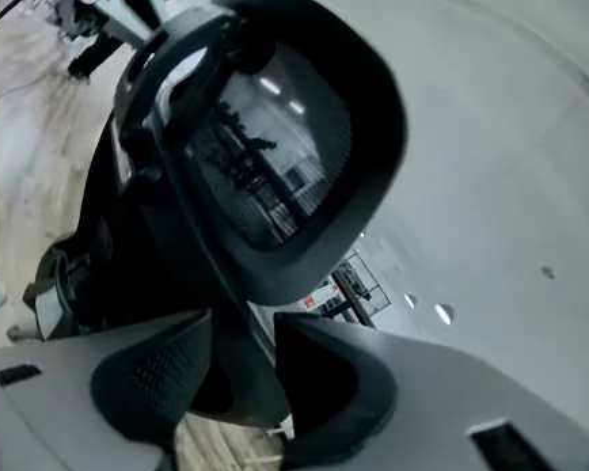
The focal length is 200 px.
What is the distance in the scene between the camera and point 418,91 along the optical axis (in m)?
2.427

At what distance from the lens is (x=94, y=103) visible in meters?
1.262

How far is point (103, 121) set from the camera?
133.5 centimetres

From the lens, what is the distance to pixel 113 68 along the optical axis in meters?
1.894

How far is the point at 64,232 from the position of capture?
668mm

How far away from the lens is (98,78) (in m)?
1.443

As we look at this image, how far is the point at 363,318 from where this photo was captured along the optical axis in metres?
1.368

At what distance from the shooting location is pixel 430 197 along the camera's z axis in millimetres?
3658

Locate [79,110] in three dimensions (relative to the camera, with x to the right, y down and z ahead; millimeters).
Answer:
(-2002, -1188, 1035)

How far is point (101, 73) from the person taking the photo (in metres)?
1.532
